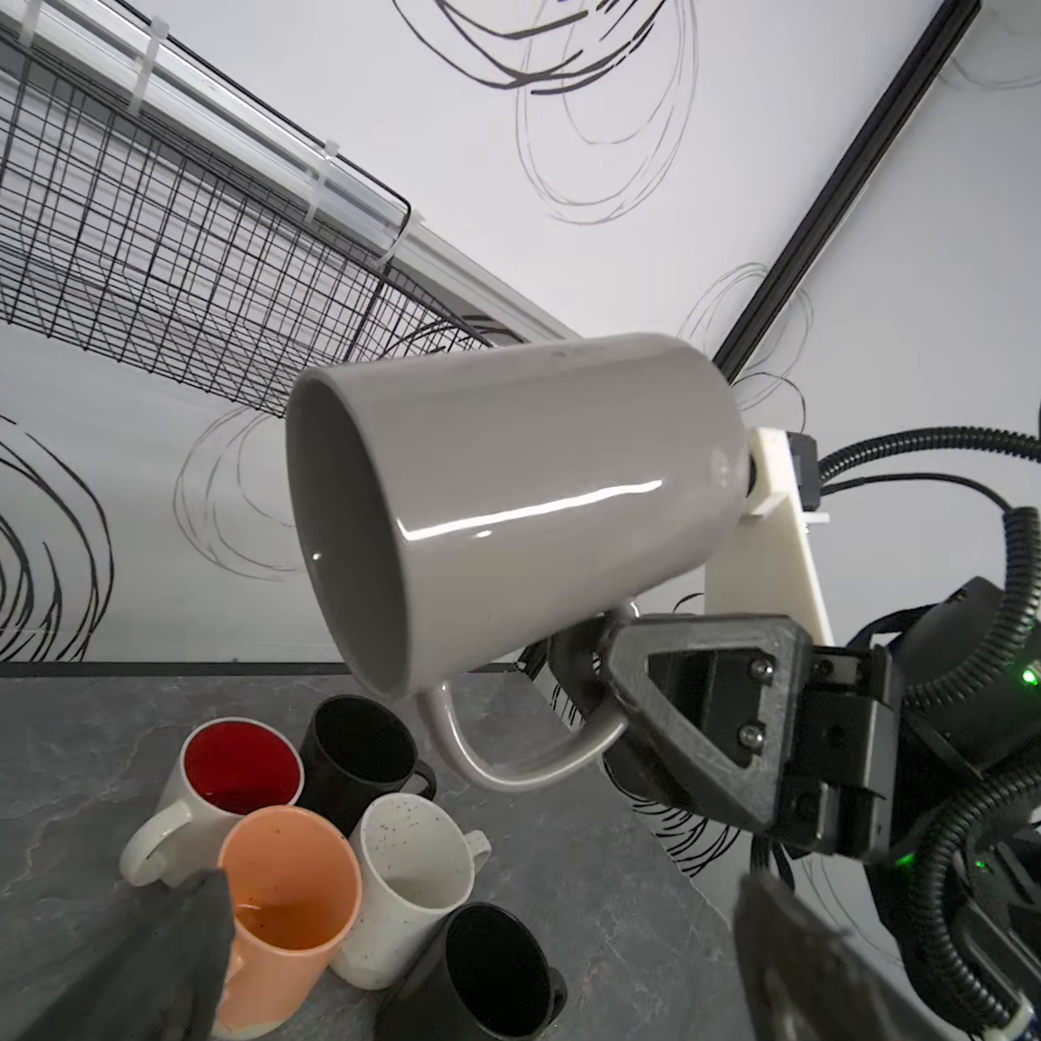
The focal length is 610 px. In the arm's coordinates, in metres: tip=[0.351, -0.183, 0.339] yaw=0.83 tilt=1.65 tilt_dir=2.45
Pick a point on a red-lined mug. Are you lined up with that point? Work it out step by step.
Red-lined mug: at (237, 778)
Spot straight below the gripper: below the picture
Offset right in the picture ≈ -0.041 m
Offset up in the picture ≈ 0.295 m
Picture right, in the arm's axes = (cos(yaw), sin(yaw)) = (cos(0.83), sin(0.83)) = (0.675, 0.738)
Picture up, in the arm's axes = (-sin(yaw), cos(yaw)) = (-0.738, 0.675)
Move = offset right * picture right + offset up * picture up = -0.041 * (0.675, 0.738) + 0.295 * (-0.738, 0.675) = (-0.245, 0.169) m
Target = tip + move = (0.351, -0.183) + (-0.245, 0.169) = (0.106, -0.014) m
Distance to move = sqrt((-0.245)^2 + 0.169^2) = 0.298 m
Lined up (within 0.02 m)? 0.298 >= 0.02, so no
